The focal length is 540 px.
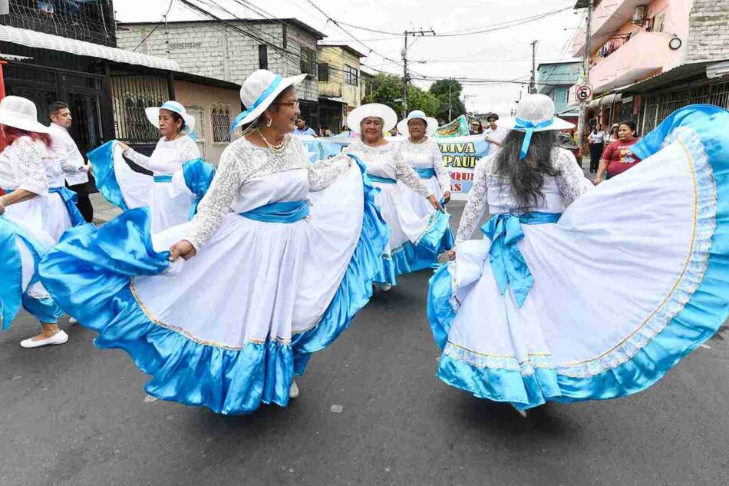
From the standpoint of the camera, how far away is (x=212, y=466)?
8.58 feet

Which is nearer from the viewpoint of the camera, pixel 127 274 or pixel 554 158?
pixel 127 274

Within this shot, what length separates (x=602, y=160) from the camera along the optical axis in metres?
8.09

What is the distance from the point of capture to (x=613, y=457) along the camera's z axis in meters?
2.68

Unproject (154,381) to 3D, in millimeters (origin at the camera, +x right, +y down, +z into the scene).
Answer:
(-1019, 670, 2602)

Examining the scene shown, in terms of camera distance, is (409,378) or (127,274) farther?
(409,378)

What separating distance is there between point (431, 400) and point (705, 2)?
63.2 ft

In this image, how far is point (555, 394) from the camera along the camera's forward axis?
2660 millimetres

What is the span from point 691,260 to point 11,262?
4.14 metres

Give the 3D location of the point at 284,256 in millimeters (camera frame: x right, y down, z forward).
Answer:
(-435, 70, 2906)

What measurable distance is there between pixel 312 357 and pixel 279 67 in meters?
26.9

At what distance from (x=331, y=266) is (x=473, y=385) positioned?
102cm

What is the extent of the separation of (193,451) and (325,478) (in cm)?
73

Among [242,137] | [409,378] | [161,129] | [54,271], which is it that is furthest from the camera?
[161,129]

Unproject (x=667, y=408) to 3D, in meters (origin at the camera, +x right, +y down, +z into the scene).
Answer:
(1.80, 0.98, 3.19)

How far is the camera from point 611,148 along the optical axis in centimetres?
779

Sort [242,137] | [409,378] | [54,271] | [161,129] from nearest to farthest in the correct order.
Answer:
[54,271] → [242,137] → [409,378] → [161,129]

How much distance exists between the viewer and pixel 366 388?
11.3 ft

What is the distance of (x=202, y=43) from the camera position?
27516 millimetres

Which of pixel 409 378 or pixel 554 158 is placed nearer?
pixel 554 158

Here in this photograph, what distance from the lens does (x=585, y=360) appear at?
2.69m

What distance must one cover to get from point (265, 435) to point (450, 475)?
100cm

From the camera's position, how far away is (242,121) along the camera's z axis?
9.05 feet
